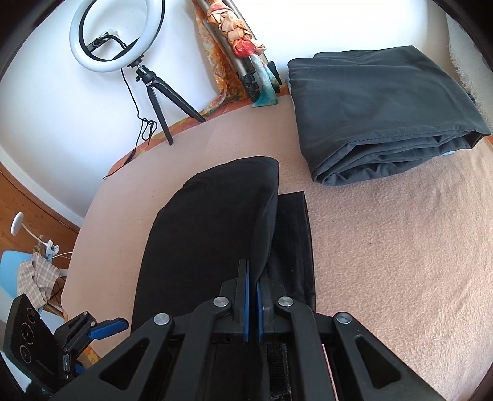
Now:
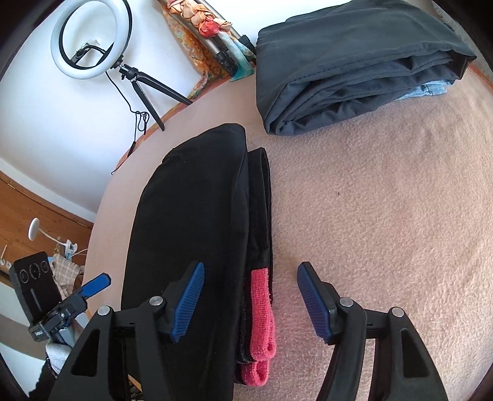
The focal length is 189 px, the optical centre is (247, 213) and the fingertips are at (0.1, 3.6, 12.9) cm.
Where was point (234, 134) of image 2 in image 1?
[267, 169]
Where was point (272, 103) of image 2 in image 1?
[328, 156]
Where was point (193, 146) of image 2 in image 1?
[220, 174]
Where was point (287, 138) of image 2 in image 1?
[323, 185]
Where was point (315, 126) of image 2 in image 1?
[355, 180]
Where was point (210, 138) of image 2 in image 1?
[240, 169]
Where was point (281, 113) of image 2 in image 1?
[332, 166]
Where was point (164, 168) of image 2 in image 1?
[185, 193]
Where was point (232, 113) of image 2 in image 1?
[257, 144]
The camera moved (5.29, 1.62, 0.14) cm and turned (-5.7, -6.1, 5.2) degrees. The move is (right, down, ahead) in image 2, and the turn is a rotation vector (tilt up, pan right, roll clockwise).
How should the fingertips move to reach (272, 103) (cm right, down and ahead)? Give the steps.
Match in image 1: (328, 156)
Lens distortion: too large to triangulate
Depth by eye ≈ 12.1 cm
Right of the camera ≈ 1.9 cm
Down from the camera ≈ -8.0 cm
From the fingertips = (right, down, depth) − fingertips = (1.9, -8.0, 12.1) − (0.1, 3.6, 12.9) = (1.8, -11.6, -0.8) cm
Is that point where the fingertips would close? no
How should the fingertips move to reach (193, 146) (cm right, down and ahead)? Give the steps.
Match in image 1: (220, 174)
Lens distortion: too large to triangulate
Depth by eye ≈ 18.4 cm
Right of the camera ≈ -5.7 cm
Down from the camera ≈ -7.0 cm
From the fingertips = (right, down, depth) − fingertips = (-5.7, -7.0, 18.4) − (0.1, 3.6, 12.9) = (-5.8, -10.6, 5.5) cm
Is that point where the fingertips would close? no
